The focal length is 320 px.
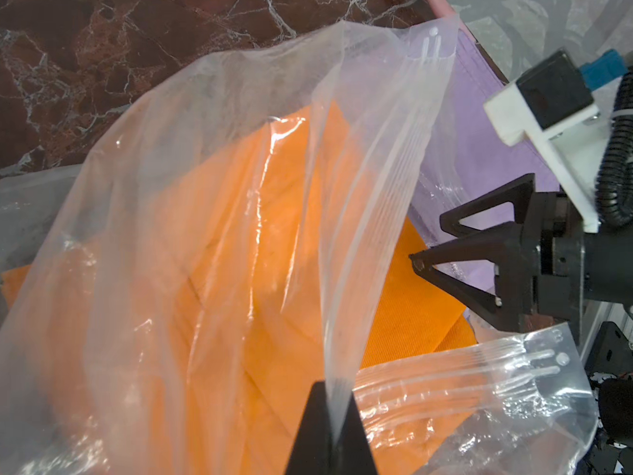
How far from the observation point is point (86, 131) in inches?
10.22

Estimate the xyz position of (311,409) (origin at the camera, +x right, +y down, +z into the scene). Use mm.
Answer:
(-1, 40, 84)

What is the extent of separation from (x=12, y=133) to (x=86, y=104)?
5.2 cm

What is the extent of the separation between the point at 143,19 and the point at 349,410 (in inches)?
13.96

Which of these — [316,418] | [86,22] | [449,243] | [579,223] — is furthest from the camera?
[86,22]

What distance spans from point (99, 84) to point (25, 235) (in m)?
0.126

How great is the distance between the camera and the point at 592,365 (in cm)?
37.9

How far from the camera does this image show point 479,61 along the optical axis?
444 mm

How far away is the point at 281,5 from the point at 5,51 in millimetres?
250

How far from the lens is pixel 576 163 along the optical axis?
170 mm

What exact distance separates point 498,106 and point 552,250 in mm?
83

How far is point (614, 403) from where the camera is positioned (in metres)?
0.343

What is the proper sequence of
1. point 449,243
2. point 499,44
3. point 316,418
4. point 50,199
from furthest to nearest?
point 499,44
point 50,199
point 449,243
point 316,418

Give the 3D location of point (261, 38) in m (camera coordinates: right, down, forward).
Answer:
(-0.058, -0.199, 0.333)

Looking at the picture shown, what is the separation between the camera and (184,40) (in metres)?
0.304

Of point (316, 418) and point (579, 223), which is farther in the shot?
point (579, 223)

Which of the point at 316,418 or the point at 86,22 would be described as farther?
the point at 86,22

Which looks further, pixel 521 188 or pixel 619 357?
pixel 619 357

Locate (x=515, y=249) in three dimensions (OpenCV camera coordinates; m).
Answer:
(0.113, 0.006, 0.180)

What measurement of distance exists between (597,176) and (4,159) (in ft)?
1.240

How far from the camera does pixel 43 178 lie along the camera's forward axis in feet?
0.801

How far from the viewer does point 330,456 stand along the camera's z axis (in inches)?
2.87

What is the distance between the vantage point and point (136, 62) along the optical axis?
0.284m
